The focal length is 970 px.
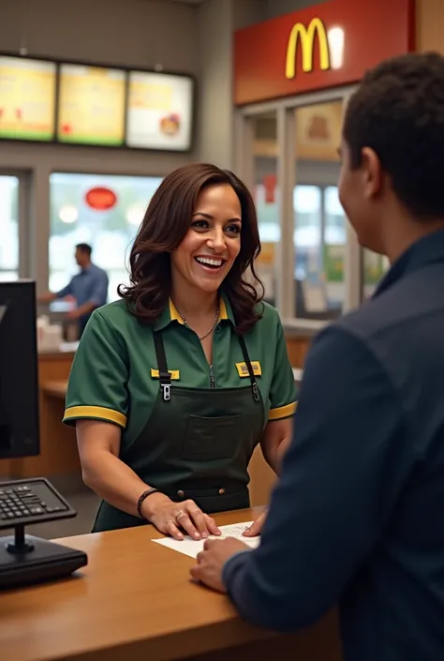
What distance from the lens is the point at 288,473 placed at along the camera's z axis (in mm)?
1208

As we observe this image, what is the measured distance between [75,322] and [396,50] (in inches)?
136

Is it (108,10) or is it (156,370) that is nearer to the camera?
(156,370)

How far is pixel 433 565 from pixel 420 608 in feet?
0.18

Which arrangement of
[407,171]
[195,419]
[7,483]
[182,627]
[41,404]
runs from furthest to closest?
[41,404] > [195,419] > [7,483] > [182,627] > [407,171]

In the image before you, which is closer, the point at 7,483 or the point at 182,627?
the point at 182,627

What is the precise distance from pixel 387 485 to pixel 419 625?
0.18m

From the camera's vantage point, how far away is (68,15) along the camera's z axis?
8.16m

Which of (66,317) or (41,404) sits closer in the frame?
(41,404)

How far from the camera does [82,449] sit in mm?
2230

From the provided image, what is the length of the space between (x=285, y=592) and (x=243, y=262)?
1.41m

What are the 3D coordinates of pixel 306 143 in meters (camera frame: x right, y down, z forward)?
(0.67, -1.48, 7.69)

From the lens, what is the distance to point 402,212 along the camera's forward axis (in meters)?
1.25

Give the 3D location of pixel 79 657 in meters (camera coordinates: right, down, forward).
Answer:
(-0.20, 0.46, 1.35)

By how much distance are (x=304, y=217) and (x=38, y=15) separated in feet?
9.14

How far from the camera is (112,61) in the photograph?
8344 millimetres

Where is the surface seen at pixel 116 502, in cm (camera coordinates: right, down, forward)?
(-24, 39, 218)

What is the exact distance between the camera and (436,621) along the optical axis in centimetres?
117

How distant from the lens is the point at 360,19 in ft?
22.0

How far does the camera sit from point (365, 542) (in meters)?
1.18

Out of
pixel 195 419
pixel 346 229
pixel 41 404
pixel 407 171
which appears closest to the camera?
pixel 407 171

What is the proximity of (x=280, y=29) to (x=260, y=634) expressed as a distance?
665cm

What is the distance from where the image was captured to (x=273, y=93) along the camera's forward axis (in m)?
7.68
